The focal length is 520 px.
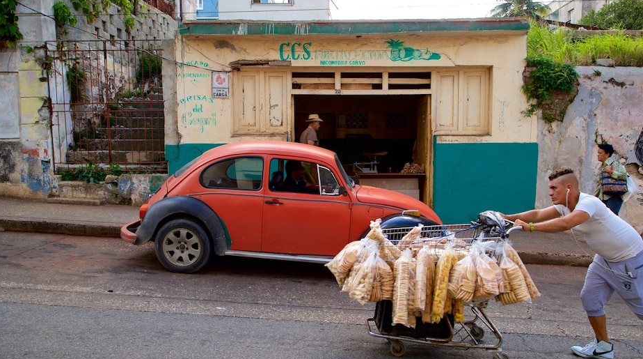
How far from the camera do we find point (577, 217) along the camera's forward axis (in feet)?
12.4

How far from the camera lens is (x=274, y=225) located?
244 inches

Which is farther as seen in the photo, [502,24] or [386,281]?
[502,24]

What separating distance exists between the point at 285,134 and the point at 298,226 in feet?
13.1

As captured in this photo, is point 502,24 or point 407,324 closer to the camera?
point 407,324

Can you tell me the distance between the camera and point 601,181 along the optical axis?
22.6ft

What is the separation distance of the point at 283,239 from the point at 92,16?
27.6 ft

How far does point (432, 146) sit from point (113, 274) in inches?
242

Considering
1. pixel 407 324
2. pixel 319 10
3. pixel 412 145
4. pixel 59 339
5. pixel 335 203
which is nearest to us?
pixel 407 324

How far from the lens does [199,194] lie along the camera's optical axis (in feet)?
20.7

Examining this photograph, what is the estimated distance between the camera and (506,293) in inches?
141

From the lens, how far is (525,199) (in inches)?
381

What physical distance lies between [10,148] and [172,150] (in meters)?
3.34

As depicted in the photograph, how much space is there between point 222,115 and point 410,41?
149 inches

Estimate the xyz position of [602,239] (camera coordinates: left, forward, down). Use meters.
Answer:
(-2.20, 3.97, 0.47)

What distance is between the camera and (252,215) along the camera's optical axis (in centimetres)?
623

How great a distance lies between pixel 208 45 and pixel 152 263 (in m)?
4.65

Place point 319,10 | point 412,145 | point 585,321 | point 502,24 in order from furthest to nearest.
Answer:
point 319,10 > point 412,145 > point 502,24 > point 585,321

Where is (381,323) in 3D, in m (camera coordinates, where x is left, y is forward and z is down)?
(-0.47, 4.01, 1.12)

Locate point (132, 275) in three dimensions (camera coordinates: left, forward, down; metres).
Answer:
(2.26, 6.24, 1.15)

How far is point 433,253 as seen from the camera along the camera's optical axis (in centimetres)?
372

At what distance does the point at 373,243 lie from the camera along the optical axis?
148 inches

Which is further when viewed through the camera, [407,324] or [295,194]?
[295,194]
